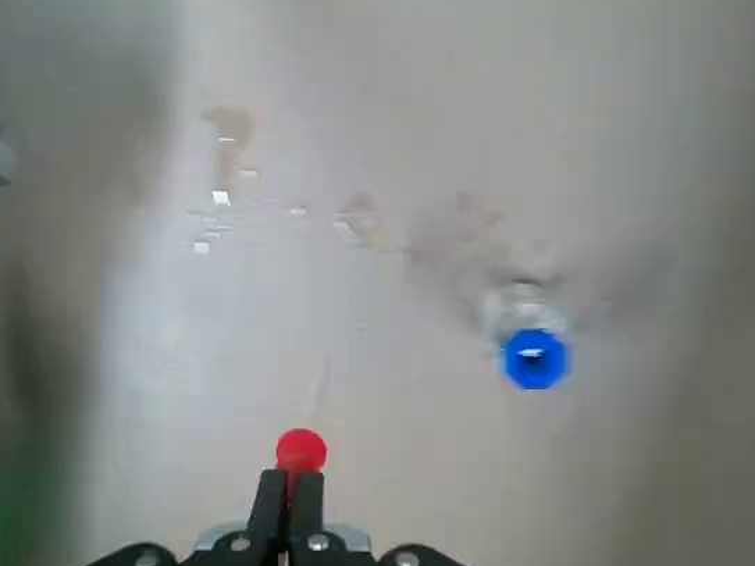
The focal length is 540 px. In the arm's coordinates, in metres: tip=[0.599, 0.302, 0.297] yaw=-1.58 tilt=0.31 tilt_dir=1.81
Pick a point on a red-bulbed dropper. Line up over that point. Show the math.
Red-bulbed dropper: pixel (302, 449)
Where the gripper would land: (424, 309)
Error right in the image ≈ -0.003 m
Error up in the image ≈ 0.006 m (as if seen from straight overhead; perspective puts the point's pixel below the landing spot)
Image right, in the arm's axes = (cos(yaw), sin(yaw)) = (cos(-1.58), sin(-1.58)) = (-0.009, -1.000)
Image up, in the arm's axes = (-sin(yaw), cos(yaw)) = (1.000, -0.009)
Move = error right * image right + error up * image up = -0.003 * (-0.009, -1.000) + 0.006 * (1.000, -0.009) = (0.006, 0.003) m
Target = tip + move = (0.599, 0.302) + (0.006, 0.003) = (0.605, 0.305) m
Distance to move = sqrt(0.006^2 + 0.003^2) = 0.007 m
Lined up before moving (within 0.02 m)? 0.007 < 0.02, so yes
